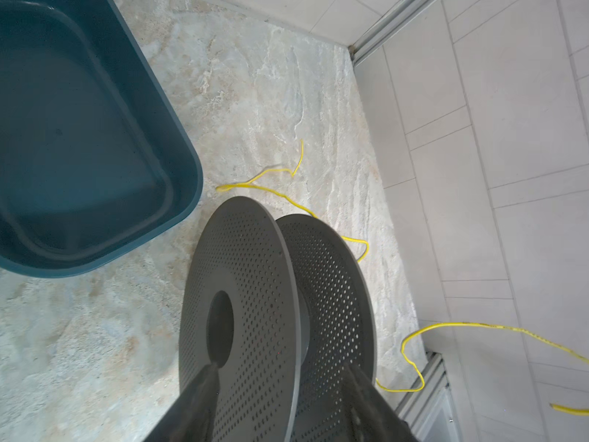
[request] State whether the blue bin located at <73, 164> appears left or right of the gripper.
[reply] Left.
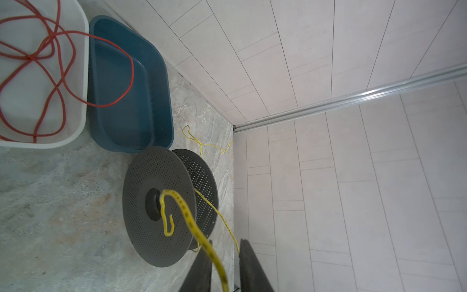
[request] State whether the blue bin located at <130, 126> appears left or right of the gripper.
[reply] Left.
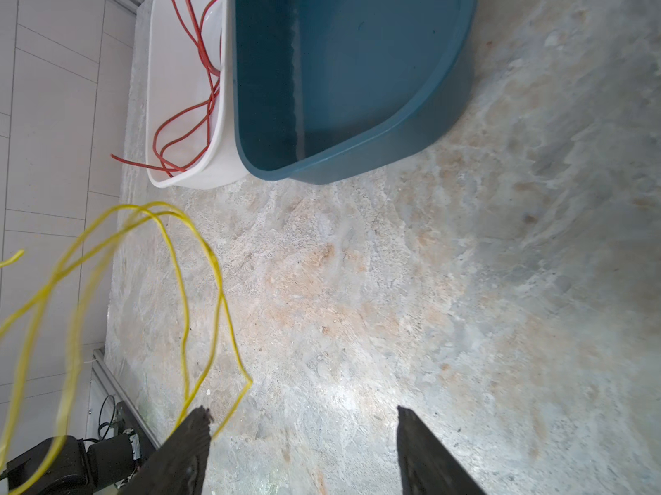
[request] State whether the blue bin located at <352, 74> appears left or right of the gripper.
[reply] Right.
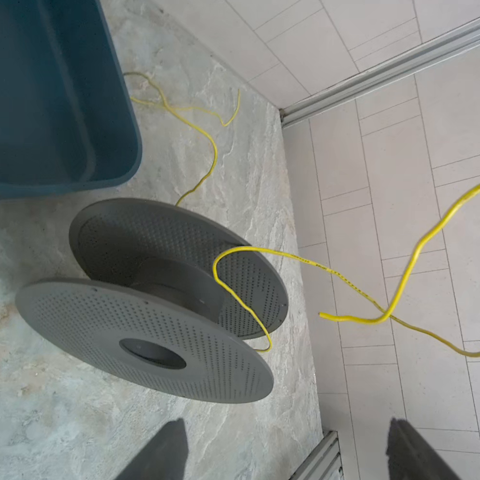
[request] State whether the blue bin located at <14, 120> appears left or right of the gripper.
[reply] Left.
